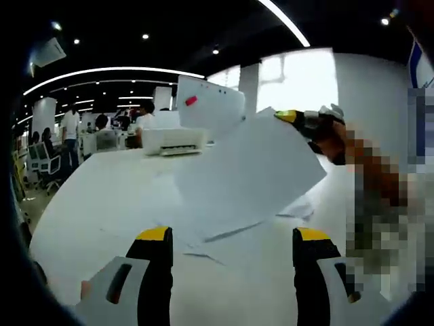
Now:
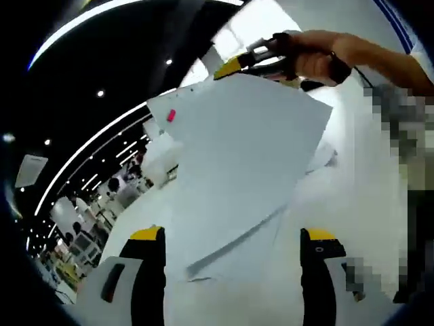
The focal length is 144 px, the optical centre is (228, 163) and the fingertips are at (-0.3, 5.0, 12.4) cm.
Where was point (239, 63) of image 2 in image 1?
[295, 118]
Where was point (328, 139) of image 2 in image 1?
[310, 200]
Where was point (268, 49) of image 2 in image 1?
[315, 120]
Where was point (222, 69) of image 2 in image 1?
[285, 115]
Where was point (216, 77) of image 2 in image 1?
[277, 116]
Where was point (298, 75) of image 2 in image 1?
[318, 144]
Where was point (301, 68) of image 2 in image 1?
[324, 143]
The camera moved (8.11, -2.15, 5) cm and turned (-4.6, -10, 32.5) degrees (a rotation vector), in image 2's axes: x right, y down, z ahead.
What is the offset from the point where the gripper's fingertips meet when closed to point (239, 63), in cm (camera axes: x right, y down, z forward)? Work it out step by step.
Same point in image 1: (295, 118)
Lens distortion: too large to triangulate
Estimated depth ≈ 17.0 cm
Right of the camera ≈ 1.5 cm
Down from the camera ≈ -14.5 cm
Offset = (right, down, depth) − fingertips = (1.5, -14.5, 17.0) − (-0.3, 5.0, 12.4) = (1.8, -19.5, 4.6) cm
Between the fingers? no
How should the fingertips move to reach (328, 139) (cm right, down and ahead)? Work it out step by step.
Same point in image 1: (310, 200)
Lens distortion: large, but it has little effect on this depth
Corrected for the turn = (310, 200) rotated by (4.6, 10, -32.5) degrees = (351, 129)
Shift in x = 351 − 328 = 23 px
Pixels from centre = 351 − 228 = 123 px
Depth = (focal length × move right − pixels from centre × move ahead) / shift = (144 × 8.11 − 123 × 5) / 23 = (1167.84 − 615) / 23 = 552.84 / 23 = 24.0 cm
Right of the camera ≈ 20.6 cm
Down from the camera ≈ -5.0 cm
Offset = (right, down, depth) − fingertips = (20.6, -5.0, 24.0) − (-0.3, 5.0, 12.4) = (20.9, -10.0, 11.6) cm
Between the fingers? no
